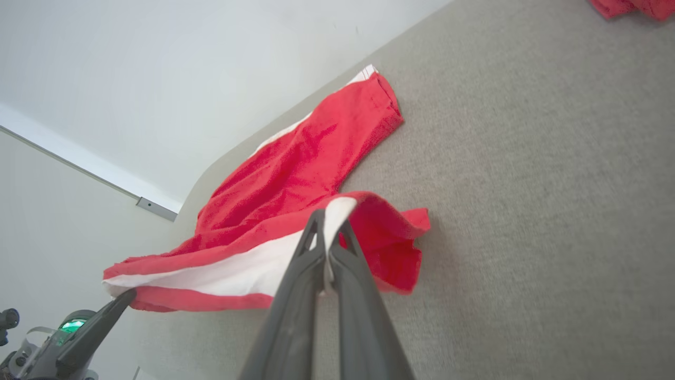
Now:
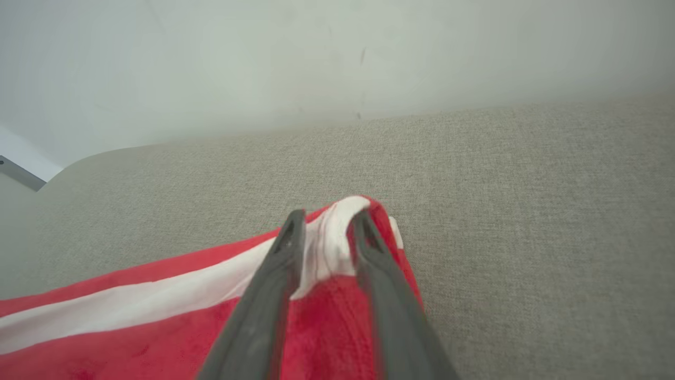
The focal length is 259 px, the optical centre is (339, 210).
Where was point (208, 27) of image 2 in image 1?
[263, 64]
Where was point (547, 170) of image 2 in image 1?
[419, 47]
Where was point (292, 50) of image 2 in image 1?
[311, 60]
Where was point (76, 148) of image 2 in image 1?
[184, 182]
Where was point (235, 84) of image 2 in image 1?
[283, 93]
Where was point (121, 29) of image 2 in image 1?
[215, 83]
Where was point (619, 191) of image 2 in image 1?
[440, 40]
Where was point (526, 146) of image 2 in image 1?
[414, 44]
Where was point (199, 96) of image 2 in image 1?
[263, 110]
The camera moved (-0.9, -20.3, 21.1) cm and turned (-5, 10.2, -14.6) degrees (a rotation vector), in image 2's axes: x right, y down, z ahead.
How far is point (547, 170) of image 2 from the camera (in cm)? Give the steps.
Same point in image 1: (419, 47)
Lens distortion: small
Corrected for the turn = (419, 47) rotated by (5, -10.2, 14.6) degrees = (415, 44)
Parallax in x = 415 - 547 = -132 px
Pixels from centre = 415 - 339 = 76 px
Depth = (focal length · move right - pixels from centre · move ahead) / parallax = (259 · (-0.9) - 76 · 21.1) / (-132) = (-233.1 - 1603.6) / (-132) = -1836.7 / (-132) = 13.9 cm
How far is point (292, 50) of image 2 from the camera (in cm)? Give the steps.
Same point in image 1: (311, 60)
Lens distortion: small
Corrected for the turn = (311, 60) rotated by (5, -10.2, 14.6) degrees = (306, 16)
Parallax in y = 16 - 50 = -34 px
Pixels from centre = 16 - 210 = -194 px
Depth = (focal length · move down - pixels from centre · move ahead) / parallax = (259 · (-20.3) - (-194) · 21.1) / (-34) = (-5257.7 - (-4093.4)) / (-34) = -1164.3 / (-34) = 34.2 cm
